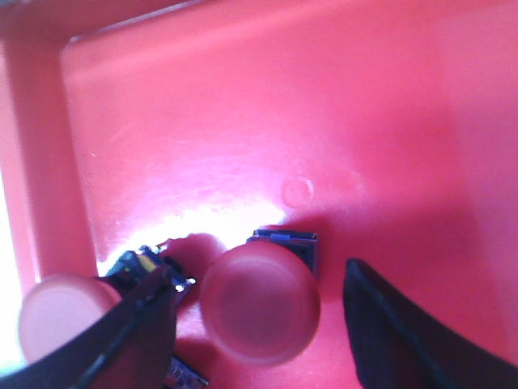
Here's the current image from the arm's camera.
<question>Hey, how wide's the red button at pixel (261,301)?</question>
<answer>3.8 centimetres</answer>
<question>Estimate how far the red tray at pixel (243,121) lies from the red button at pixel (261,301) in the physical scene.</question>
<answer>10.7 centimetres</answer>
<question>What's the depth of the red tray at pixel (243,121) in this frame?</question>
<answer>20.3 centimetres</answer>
